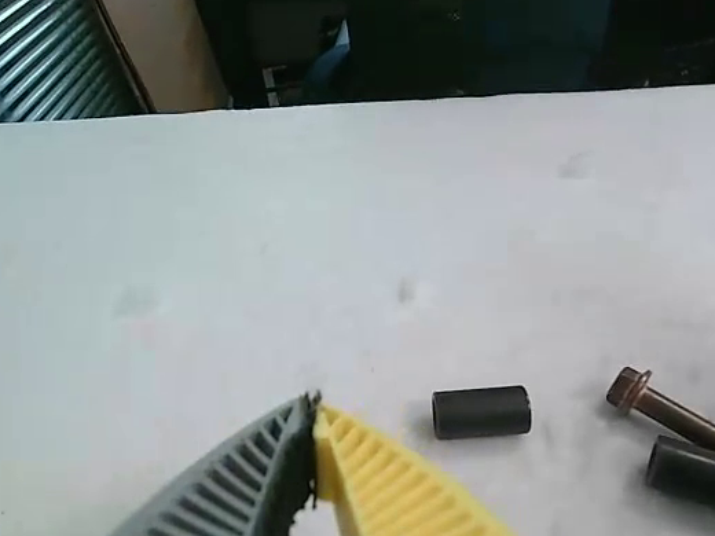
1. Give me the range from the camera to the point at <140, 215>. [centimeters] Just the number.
39.7
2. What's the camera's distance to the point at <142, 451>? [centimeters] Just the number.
26.4
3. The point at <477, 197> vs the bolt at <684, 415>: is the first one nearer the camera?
no
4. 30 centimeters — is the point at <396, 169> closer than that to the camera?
no
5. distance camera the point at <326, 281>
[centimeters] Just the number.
33.0
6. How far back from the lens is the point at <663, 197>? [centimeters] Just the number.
33.9
